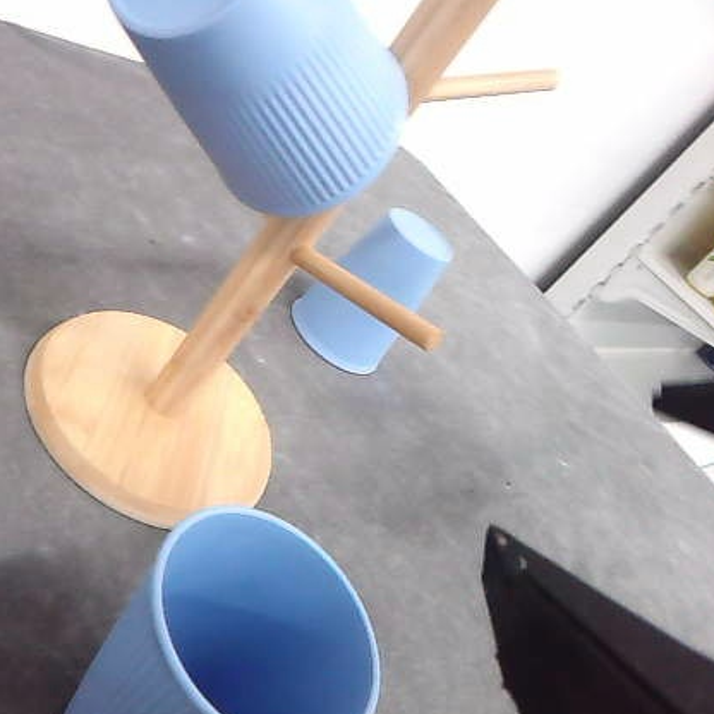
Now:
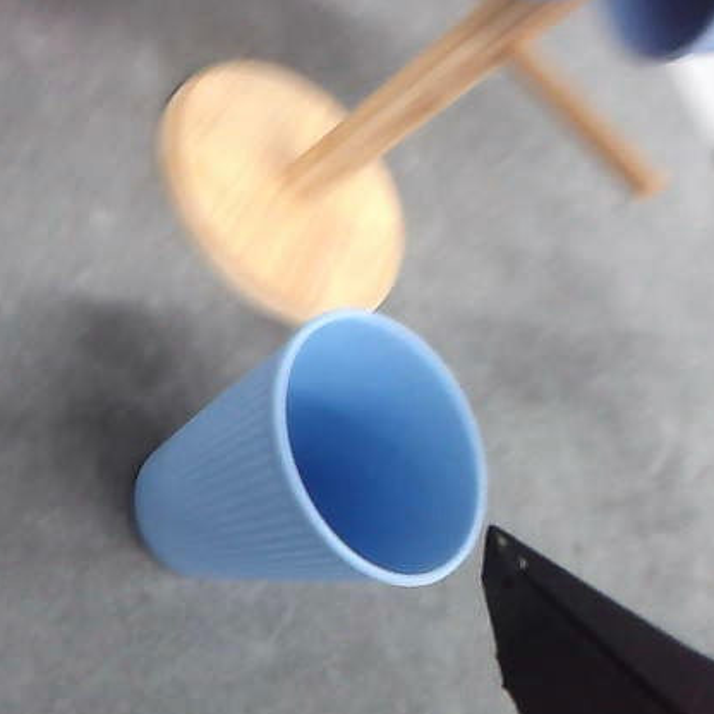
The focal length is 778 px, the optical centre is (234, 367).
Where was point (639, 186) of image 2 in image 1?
[423, 343]
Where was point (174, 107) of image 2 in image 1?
[32, 365]
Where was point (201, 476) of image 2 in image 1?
[111, 710]
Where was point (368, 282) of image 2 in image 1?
[245, 476]
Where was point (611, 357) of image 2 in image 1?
[490, 487]
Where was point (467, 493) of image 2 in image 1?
[363, 655]
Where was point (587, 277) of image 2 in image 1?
[447, 420]
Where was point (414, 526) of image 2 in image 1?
[326, 701]
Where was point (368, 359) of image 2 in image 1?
[243, 552]
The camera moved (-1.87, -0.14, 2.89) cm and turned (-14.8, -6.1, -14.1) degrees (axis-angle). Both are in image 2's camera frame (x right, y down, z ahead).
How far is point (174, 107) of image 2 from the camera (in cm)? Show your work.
Same point in image 1: (32, 365)
Lens distortion: small
Without the rotation = (32, 365) rotated by (14.8, 6.1, 14.1) degrees = (143, 123)
Disparity in x = 143 − 174 = -31 px
Pixels from centre = 143 − 234 = -91 px
Depth = (focal length × move right − pixels from centre × move ahead) ÷ disparity = (778 × (-1.87) − (-91) × 2.89) ÷ (-31) = (-1454.86 − (-262.99)) ÷ (-31) = -1191.87 ÷ (-31) = 38.4 cm
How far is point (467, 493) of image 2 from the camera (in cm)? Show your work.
Same point in image 1: (363, 655)
Lens distortion: small
Without the rotation = (363, 655) rotated by (14.8, 6.1, 14.1) degrees = (391, 478)
Disparity in x = 391 − 467 = -76 px
Pixels from centre = 391 − 234 = 157 px
Depth = (focal length × move right − pixels from centre × move ahead) ÷ disparity = (778 × (-1.87) − 157 × 2.89) ÷ (-76) = (-1454.86 − 453.73) ÷ (-76) = -1908.59 ÷ (-76) = 25.1 cm
